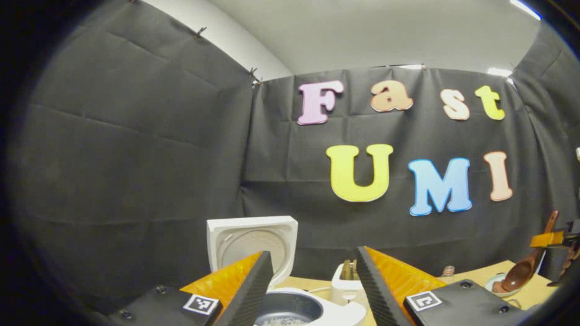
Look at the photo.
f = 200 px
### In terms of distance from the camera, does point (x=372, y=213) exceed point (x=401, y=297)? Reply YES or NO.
YES

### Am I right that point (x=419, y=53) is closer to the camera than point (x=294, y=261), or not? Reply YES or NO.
NO

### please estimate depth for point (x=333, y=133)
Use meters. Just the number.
1.057

